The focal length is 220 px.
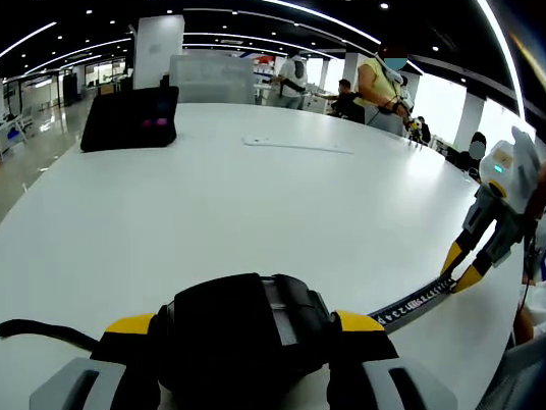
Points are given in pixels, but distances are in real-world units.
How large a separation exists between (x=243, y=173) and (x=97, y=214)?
0.23m

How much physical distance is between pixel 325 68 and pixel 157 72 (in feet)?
15.92

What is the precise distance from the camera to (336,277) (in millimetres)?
202

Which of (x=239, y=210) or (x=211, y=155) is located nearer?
(x=239, y=210)

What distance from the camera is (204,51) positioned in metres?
5.24

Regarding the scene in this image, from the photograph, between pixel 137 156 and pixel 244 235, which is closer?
pixel 244 235

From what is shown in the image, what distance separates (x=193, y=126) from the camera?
0.55 m

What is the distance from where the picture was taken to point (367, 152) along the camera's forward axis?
0.64 m

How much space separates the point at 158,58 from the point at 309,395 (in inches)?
224.41

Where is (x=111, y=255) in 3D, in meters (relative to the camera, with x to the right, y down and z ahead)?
(-0.156, 0.048, 0.162)

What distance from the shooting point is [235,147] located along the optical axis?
0.45m

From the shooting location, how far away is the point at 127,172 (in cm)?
29.2

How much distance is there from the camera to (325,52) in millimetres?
5469

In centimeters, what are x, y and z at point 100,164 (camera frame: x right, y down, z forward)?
(-32.1, -8.2, 30.4)

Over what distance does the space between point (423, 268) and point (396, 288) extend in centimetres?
7.3

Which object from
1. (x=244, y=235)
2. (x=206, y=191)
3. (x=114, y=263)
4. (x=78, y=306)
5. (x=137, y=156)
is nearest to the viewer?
(x=78, y=306)

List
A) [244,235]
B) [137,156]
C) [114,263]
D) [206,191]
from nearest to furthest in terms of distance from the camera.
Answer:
[114,263] → [244,235] → [206,191] → [137,156]

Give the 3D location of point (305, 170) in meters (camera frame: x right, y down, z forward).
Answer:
(0.061, -0.065, 0.403)

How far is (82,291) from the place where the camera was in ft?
0.39

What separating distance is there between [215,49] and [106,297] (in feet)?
24.40

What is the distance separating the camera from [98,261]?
15.1 centimetres

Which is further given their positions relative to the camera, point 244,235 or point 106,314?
point 244,235

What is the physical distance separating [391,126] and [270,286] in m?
1.67
